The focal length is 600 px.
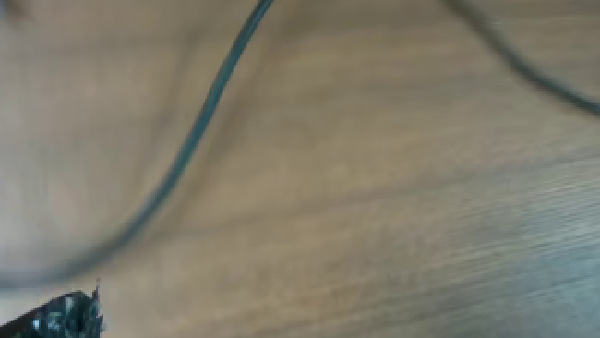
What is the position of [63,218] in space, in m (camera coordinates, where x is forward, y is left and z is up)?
(0.306, 0.110, -0.023)

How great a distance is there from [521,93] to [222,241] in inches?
7.89

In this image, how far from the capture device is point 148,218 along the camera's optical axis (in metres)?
0.312

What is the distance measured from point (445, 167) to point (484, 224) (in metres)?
0.040

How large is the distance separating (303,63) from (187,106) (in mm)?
68

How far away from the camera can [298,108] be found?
334 mm

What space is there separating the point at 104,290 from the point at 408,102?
0.611ft

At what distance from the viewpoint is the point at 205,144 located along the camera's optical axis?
0.323 meters

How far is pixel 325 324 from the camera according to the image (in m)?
0.315

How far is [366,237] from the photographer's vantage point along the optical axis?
32.7 centimetres

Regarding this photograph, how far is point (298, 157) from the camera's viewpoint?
0.329 meters

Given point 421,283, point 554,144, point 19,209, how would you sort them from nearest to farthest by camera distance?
point 19,209 < point 421,283 < point 554,144

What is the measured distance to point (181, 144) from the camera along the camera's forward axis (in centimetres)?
32.1

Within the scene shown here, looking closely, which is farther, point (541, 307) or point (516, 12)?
point (516, 12)

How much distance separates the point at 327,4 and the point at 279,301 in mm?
169

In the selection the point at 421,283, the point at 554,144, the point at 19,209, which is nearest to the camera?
the point at 19,209

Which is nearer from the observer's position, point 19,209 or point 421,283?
point 19,209

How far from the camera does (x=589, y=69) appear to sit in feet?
1.221

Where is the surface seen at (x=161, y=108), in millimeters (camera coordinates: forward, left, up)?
(323, 70, 32)

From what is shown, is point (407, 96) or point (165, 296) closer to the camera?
point (165, 296)

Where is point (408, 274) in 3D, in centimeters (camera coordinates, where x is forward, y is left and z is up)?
(32.7, -6.0, -5.7)

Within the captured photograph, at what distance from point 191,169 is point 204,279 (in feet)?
0.183

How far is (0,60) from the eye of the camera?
31.6cm
